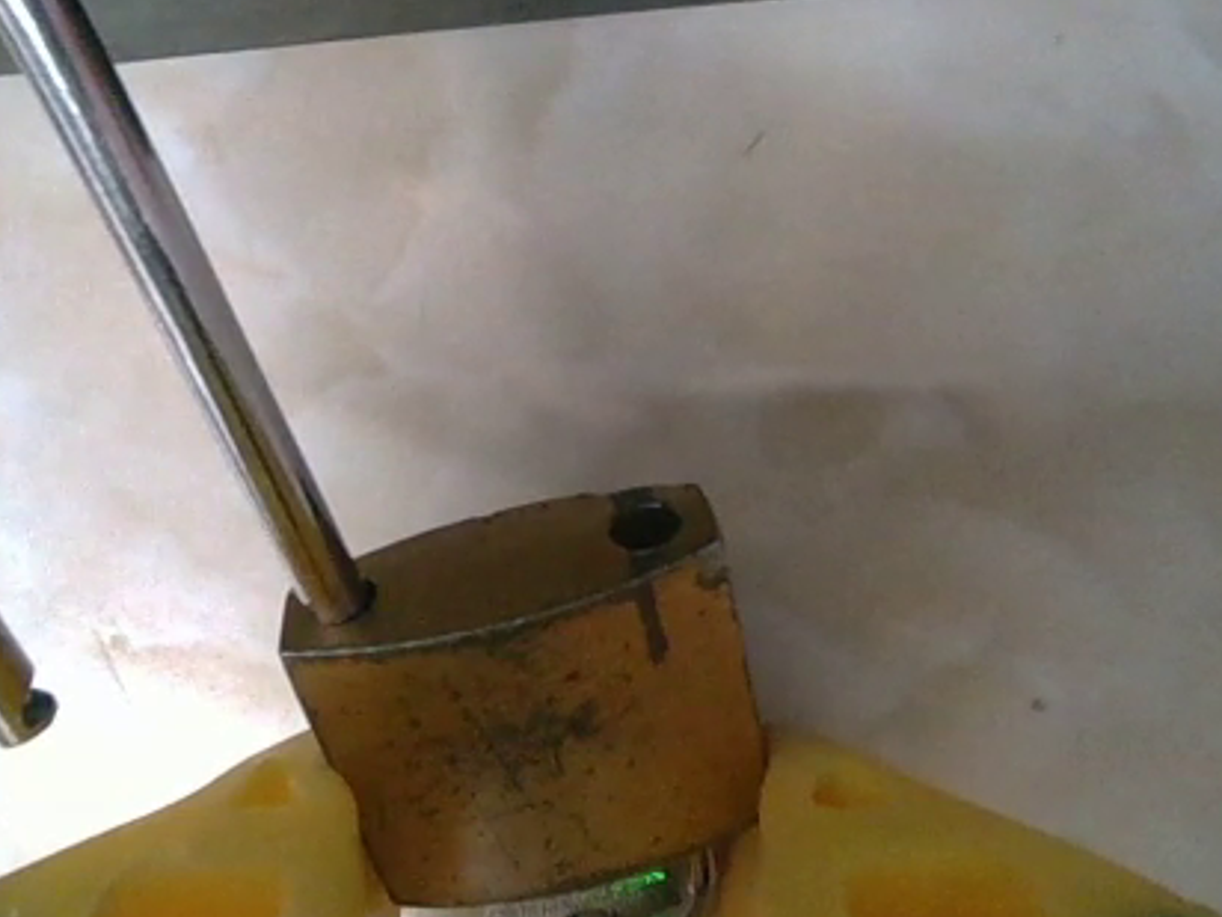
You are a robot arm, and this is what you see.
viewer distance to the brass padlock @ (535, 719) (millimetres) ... 79
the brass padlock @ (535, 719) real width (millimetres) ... 30
